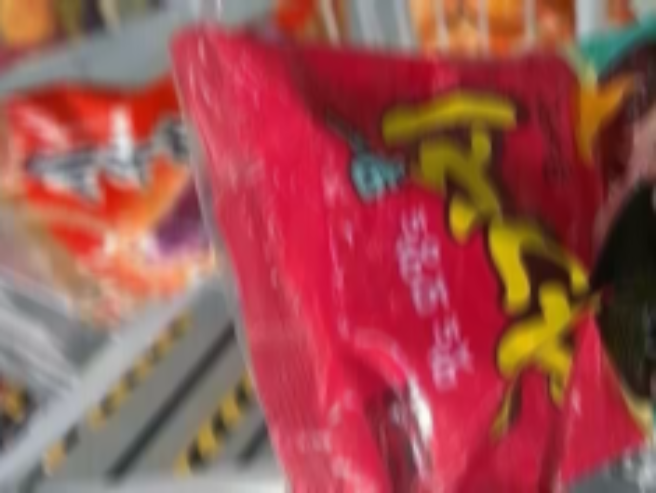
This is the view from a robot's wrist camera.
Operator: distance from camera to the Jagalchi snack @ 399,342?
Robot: 13.8 cm.
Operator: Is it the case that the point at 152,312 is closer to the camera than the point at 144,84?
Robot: Nope.
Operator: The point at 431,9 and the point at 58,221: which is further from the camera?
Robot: The point at 431,9.
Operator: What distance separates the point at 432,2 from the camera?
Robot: 50.2 cm.
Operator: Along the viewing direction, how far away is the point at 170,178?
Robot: 36.1 cm.
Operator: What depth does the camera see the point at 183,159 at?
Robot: 35.9 cm.
